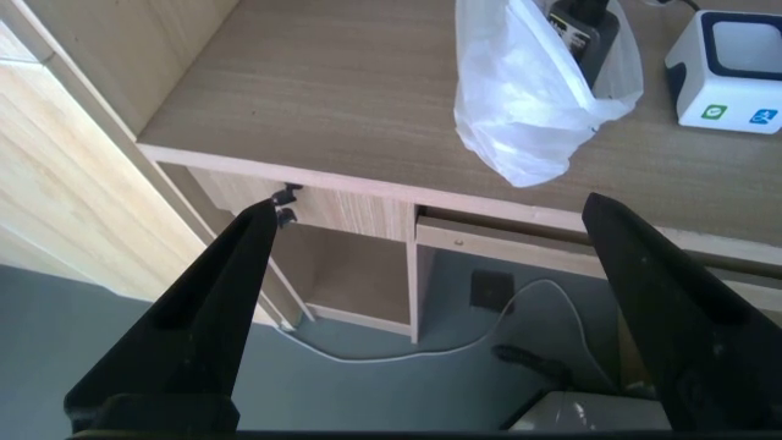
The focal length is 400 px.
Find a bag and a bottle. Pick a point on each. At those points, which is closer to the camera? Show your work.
Bag: at (530, 114), depth ≈ 32.2 cm
Bottle: at (584, 23), depth ≈ 37.4 cm
Comparison: 32.2 < 37.4
Closer to the camera: bag
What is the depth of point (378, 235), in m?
0.54
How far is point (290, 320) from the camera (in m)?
1.00
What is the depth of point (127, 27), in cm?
41.6
